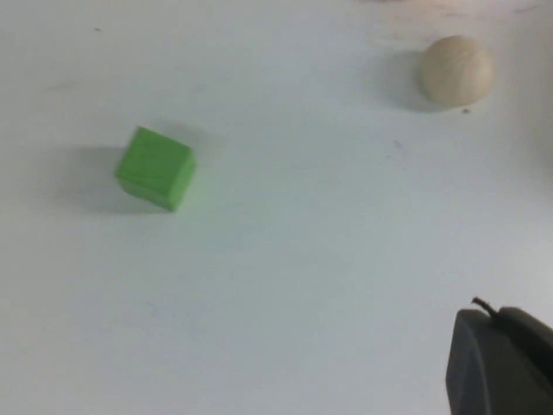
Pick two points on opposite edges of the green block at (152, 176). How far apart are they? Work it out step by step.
Real size ≈ 3.9 cm
Endpoints: (143, 198), (169, 139)
Apparent size = sqrt((169 - 143)^2 + (198 - 139)^2) = 64 px
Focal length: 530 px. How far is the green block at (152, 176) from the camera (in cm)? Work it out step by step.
Distance from the camera = focal length * real size / apparent size = 530 * 3.9 / 64 = 32.3 cm
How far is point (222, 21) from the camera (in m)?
0.384
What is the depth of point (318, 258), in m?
0.337
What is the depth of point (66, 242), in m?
0.321
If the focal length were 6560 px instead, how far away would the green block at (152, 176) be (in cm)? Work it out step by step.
Distance from the camera = focal length * real size / apparent size = 6560 * 3.9 / 64 = 399.8 cm
